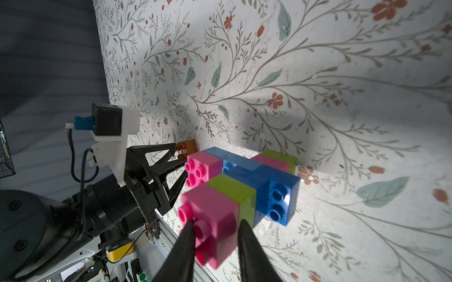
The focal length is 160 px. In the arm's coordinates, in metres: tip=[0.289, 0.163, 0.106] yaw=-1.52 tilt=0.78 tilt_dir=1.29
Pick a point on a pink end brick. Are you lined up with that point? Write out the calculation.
Pink end brick: at (206, 207)
Where the gripper would land if lowered vertically: (220, 228)
Error right in the picture ≈ -0.004 m
Error up in the picture ≈ 0.015 m
Picture right, in the arm's axes = (cos(yaw), sin(yaw)) = (cos(-1.52), sin(-1.52)) = (0.051, -0.999)
Picture up, in the arm's axes = (-sin(yaw), cos(yaw)) = (0.999, 0.051)
Move = error right × picture right + error up × picture up = -0.004 × (0.051, -0.999) + 0.015 × (0.999, 0.051) = (0.015, 0.005) m
Goal = tip + move = (0.289, 0.163) + (0.015, 0.005) = (0.304, 0.168) m
Length of the move = √(0.015² + 0.005²) = 0.016 m
Lined up (within 0.02 m)? 0.016 < 0.02, so yes
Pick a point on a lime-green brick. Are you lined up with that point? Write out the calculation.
Lime-green brick: at (239, 192)
Where the gripper would land if lowered vertically: (220, 228)
Error right in the picture ≈ 0.001 m
Error up in the picture ≈ 0.016 m
Picture right, in the arm's axes = (cos(yaw), sin(yaw)) = (cos(-1.52), sin(-1.52)) = (0.051, -0.999)
Picture up, in the arm's axes = (-sin(yaw), cos(yaw)) = (0.999, 0.051)
Move = error right × picture right + error up × picture up = 0.001 × (0.051, -0.999) + 0.016 × (0.999, 0.051) = (0.016, 0.000) m
Goal = tip + move = (0.289, 0.163) + (0.016, 0.000) = (0.305, 0.163) m
Length of the move = √(0.016² + 0.000²) = 0.016 m
Lined up (within 0.02 m)? 0.016 < 0.02, so yes
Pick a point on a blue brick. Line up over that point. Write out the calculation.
Blue brick: at (233, 160)
Where the gripper would land if lowered vertically: (220, 228)
Error right in the picture ≈ -0.033 m (as if seen from straight overhead; perspective puts the point's pixel right of the landing spot)
Error up in the picture ≈ 0.019 m
Picture right, in the arm's axes = (cos(yaw), sin(yaw)) = (cos(-1.52), sin(-1.52)) = (0.051, -0.999)
Picture up, in the arm's axes = (-sin(yaw), cos(yaw)) = (0.999, 0.051)
Move = error right × picture right + error up × picture up = -0.033 × (0.051, -0.999) + 0.019 × (0.999, 0.051) = (0.017, 0.034) m
Goal = tip + move = (0.289, 0.163) + (0.017, 0.034) = (0.306, 0.197) m
Length of the move = √(0.017² + 0.034²) = 0.038 m
Lined up before moving (within 0.02 m)? 0.038 ≥ 0.02, so no
